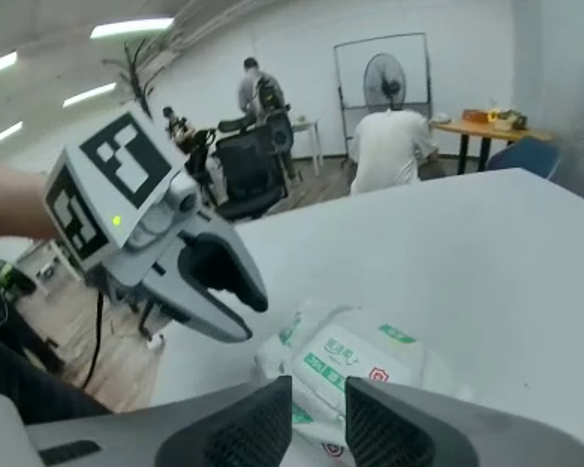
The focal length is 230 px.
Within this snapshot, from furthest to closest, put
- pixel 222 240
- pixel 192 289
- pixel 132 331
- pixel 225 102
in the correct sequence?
pixel 225 102 → pixel 132 331 → pixel 222 240 → pixel 192 289

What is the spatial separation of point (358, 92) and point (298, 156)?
170.9 centimetres

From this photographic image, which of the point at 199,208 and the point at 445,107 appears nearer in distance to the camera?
the point at 199,208

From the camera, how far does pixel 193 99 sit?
15.991 ft

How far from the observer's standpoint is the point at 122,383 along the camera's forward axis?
1407mm

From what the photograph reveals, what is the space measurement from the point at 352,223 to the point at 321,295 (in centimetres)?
19.3

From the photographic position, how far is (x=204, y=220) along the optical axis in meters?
0.199

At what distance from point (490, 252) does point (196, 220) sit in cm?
41.3

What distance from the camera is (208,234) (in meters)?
0.197

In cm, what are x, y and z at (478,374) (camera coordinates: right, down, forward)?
(18.7, 13.7, 15.4)

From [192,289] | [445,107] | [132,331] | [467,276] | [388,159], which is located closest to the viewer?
[192,289]

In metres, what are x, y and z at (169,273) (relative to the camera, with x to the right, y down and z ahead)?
(-0.090, 0.027, 0.158)

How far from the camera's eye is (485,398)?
132mm

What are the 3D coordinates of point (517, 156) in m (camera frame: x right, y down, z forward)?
(1.054, -0.425, 0.781)

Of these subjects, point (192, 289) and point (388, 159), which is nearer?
point (192, 289)

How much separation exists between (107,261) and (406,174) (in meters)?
1.491

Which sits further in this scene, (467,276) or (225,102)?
(225,102)

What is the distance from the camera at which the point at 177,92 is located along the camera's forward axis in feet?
15.676

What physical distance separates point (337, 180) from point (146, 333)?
296.8 centimetres

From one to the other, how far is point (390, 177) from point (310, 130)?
2650 mm

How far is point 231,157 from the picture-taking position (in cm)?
207.5

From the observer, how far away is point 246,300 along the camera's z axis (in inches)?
8.80

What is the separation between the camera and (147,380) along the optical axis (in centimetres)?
137.4
